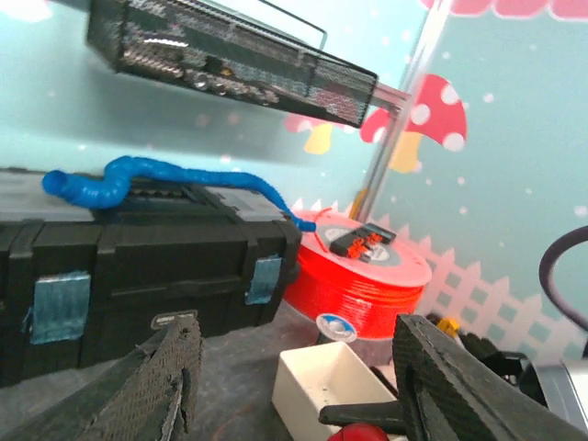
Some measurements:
sensor-to-point x=557, y=327 distance: 26 inches.
point x=261, y=246 range from camera: 20 inches.
camera range to point x=546, y=80: 26 inches.
